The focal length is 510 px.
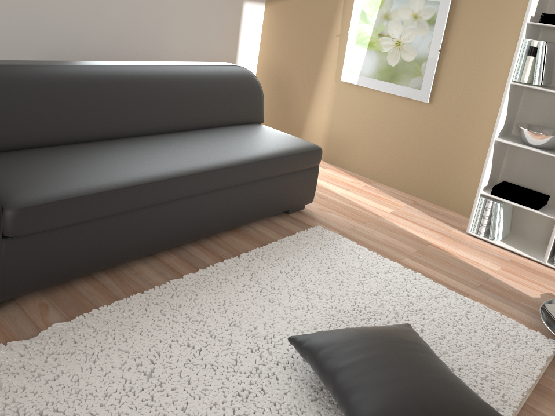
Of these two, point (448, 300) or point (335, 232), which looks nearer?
point (448, 300)

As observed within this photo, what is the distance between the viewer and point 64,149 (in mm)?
2497

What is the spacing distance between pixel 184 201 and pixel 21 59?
1676mm

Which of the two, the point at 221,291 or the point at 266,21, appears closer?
the point at 221,291

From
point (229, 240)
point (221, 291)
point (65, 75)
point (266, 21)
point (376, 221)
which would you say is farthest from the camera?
point (266, 21)

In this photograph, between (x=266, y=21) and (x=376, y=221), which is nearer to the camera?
(x=376, y=221)

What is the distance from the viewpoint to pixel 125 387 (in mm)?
1778

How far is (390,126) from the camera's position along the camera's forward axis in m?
4.07

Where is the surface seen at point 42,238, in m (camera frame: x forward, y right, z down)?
(2.06, -0.94, 0.12)

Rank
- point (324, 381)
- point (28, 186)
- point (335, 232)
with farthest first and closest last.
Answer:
point (335, 232) → point (28, 186) → point (324, 381)

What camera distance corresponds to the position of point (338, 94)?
170 inches

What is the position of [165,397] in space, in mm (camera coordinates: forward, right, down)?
(1769, -370, 621)

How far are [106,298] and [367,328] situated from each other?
3.65 ft

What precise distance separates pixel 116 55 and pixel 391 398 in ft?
10.3

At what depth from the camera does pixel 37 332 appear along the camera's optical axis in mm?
2007

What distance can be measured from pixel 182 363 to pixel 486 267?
1.97m

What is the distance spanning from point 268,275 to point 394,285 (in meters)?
0.65

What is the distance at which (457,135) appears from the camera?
3.72m

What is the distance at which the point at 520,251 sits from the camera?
131 inches

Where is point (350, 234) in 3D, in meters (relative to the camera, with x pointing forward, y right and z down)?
(3.23, 0.46, 0.16)

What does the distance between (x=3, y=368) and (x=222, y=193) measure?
132 centimetres

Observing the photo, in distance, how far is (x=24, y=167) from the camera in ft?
7.28

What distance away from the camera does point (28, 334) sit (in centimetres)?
199
